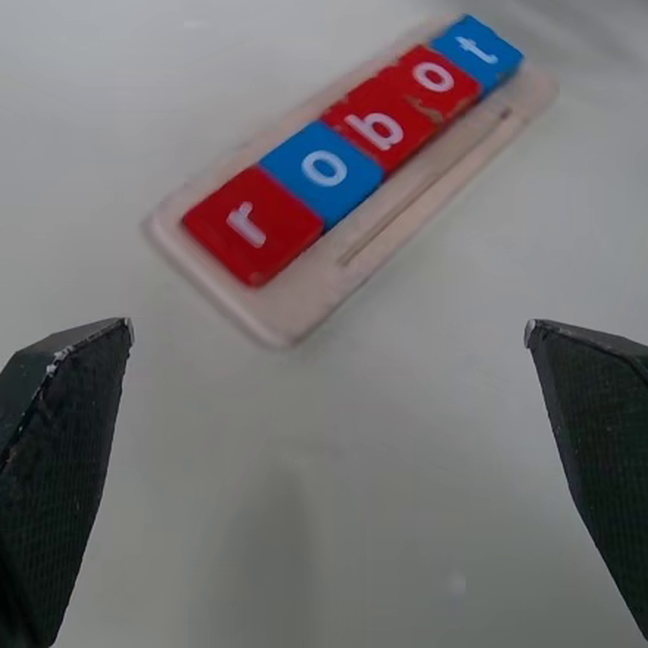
Query: Grasp planning: width of the blue block at (328,174)?
A: 31 mm B: 16 mm
Result: A
